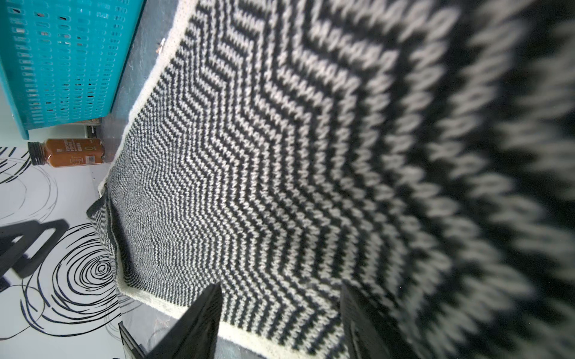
would 360 mm of forward travel leave the gripper short of the basket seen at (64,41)
(Y/N)
N
How big is the sideways gap from the hand to the basket, and which way?
218 mm to the left
How much higher or lower than the tool line is the basket, as seen by the wrist camera?
113 mm up
